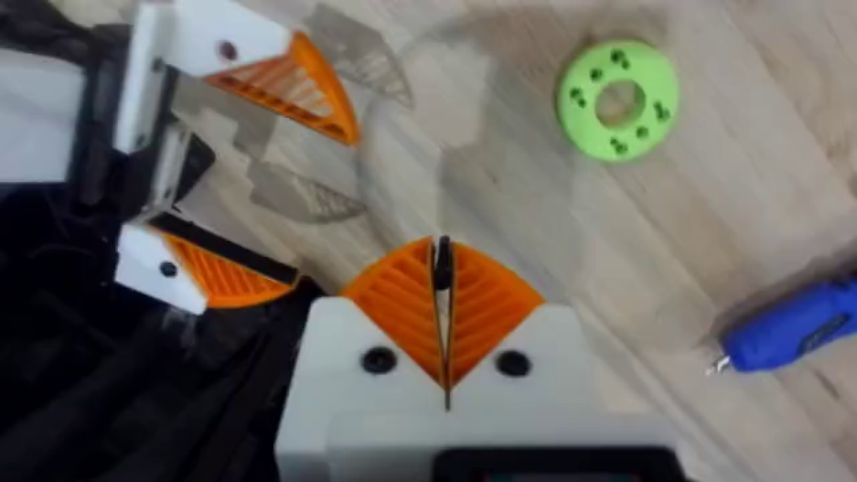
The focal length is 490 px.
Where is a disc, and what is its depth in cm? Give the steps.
Pixel: (616, 99)
Opposite edges: (578, 59), (661, 141)
Apparent span = √((661 - 578)² + (141 - 59)²) = 117 px
Real span ≈ 9.1 cm
Depth = focal length · real span / apparent span = 490 · 9.1 / 117 = 38.1 cm
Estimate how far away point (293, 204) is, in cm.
44.7
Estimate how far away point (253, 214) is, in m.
0.454
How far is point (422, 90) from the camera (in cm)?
40.0
